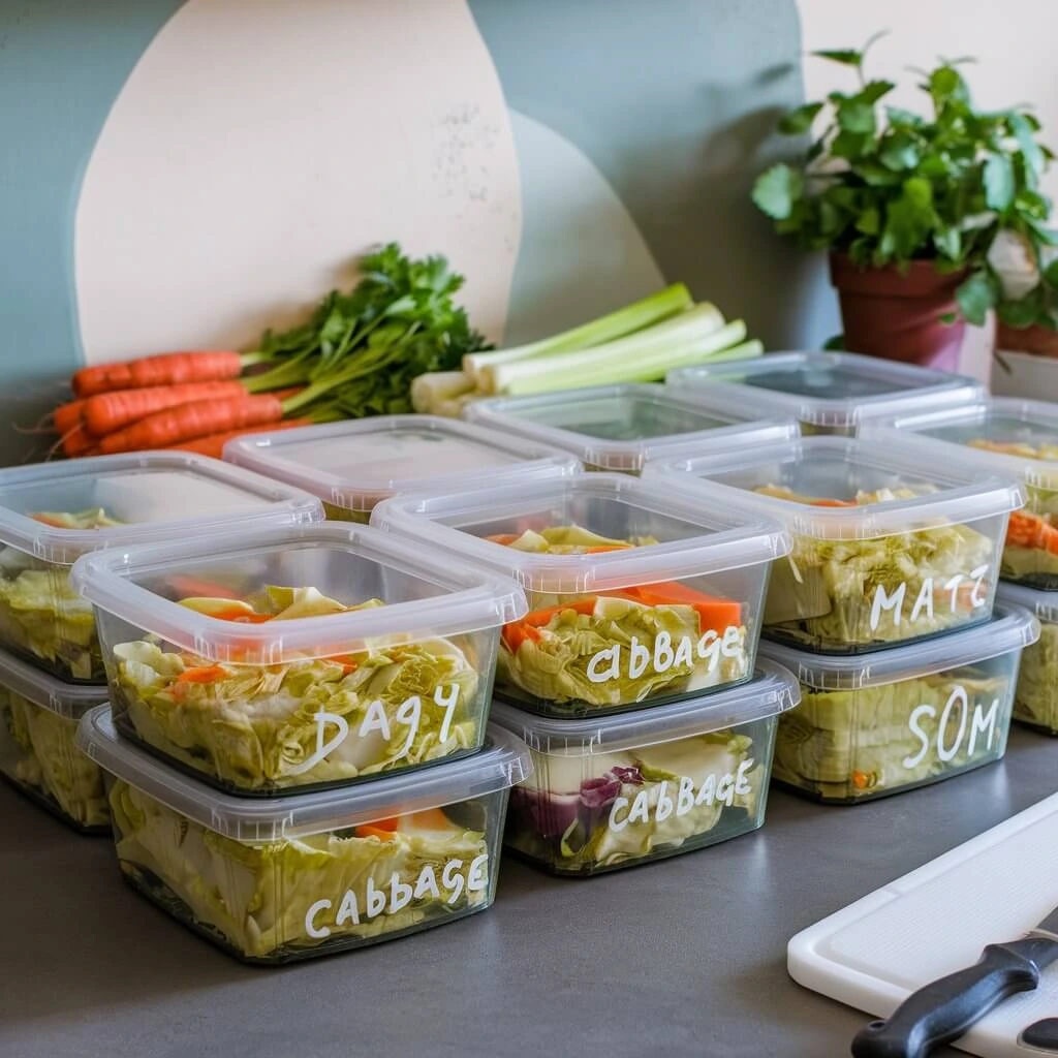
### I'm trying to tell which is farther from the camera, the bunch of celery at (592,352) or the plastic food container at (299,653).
bunch of celery

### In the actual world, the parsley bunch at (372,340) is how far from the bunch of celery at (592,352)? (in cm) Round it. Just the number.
14

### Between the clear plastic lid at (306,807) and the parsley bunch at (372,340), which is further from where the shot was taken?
parsley bunch

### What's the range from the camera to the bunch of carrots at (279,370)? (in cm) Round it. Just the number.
146

